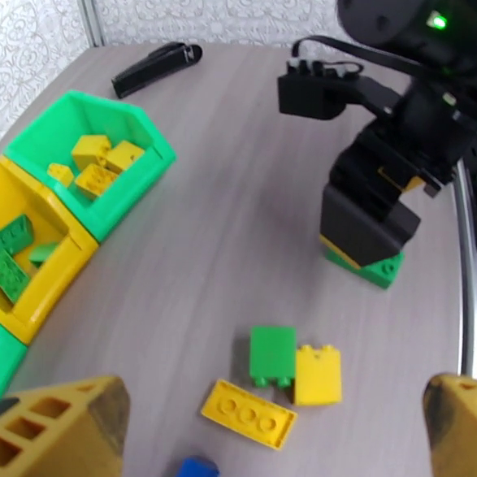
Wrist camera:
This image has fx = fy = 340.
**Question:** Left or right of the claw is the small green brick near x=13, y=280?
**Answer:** left

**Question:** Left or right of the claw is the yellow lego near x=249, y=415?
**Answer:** left

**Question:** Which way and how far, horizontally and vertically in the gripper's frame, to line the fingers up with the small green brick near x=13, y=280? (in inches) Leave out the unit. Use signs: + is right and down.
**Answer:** [-10.1, 2.9]

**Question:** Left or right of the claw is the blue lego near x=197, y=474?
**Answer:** left

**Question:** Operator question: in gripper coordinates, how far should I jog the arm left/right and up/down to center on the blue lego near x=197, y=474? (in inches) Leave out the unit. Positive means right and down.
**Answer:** [-2.0, 5.6]

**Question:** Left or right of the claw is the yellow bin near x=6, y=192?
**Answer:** left

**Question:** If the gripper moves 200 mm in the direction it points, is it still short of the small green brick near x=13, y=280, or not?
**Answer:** No.

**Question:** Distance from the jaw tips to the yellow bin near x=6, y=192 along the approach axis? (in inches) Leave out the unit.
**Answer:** 9.3

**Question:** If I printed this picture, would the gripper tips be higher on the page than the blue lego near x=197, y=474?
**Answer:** Yes.

